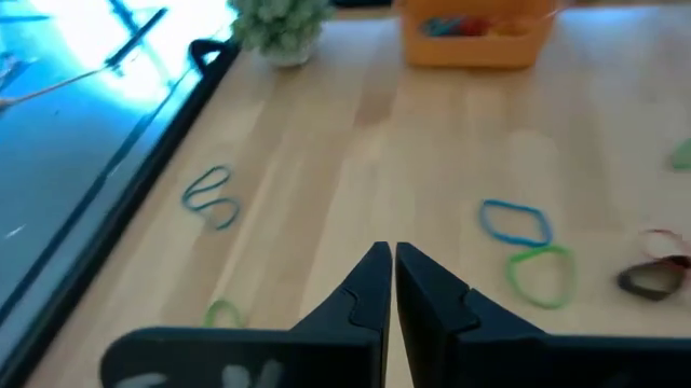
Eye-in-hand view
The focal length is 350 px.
### From the camera, how far is pixel column 24, row 41?
288.5 centimetres

### Does pixel column 42, row 161 fall at a range of less than 400 centimetres from the camera? (yes/no)
yes

### camera to pixel column 425, row 206 distance pls
36.7 centimetres

### What's the range from the camera to pixel column 68, row 321?
35.3 centimetres

### Tell me the distance from the camera to pixel column 601, row 156.
36.8 centimetres

### Distance from camera to pixel column 574, row 44: does it exceed 30 centimetres? (yes/no)
yes

### What's the length of the vector from pixel column 42, row 161 to pixel column 574, row 44?
248.2 centimetres

